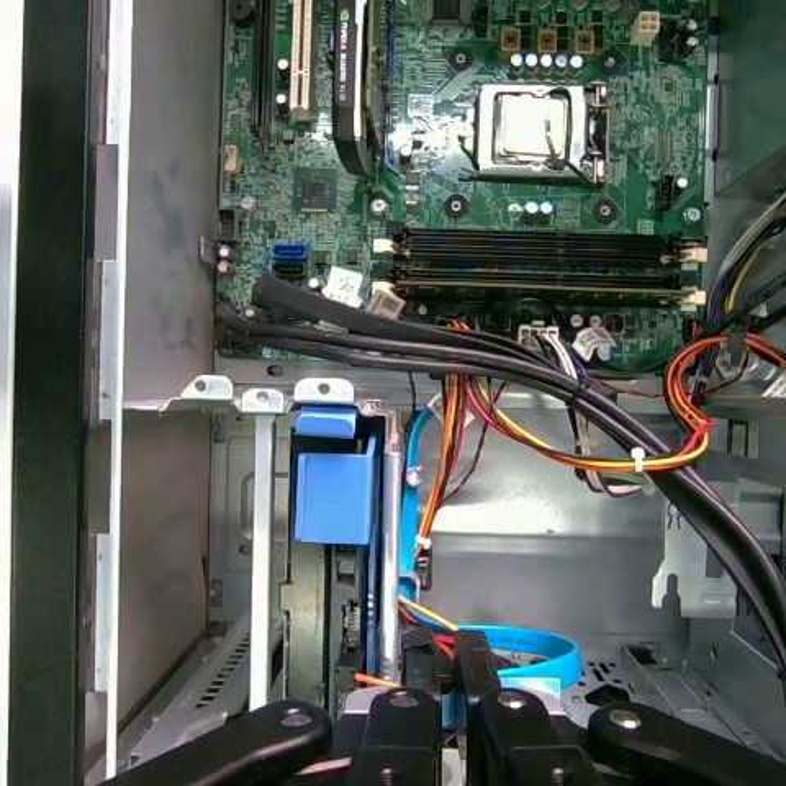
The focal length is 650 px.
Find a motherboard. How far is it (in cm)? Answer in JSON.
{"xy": [480, 162], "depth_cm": 32.0}
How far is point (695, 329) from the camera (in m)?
0.31
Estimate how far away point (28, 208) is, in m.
0.17
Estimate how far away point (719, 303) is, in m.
0.31
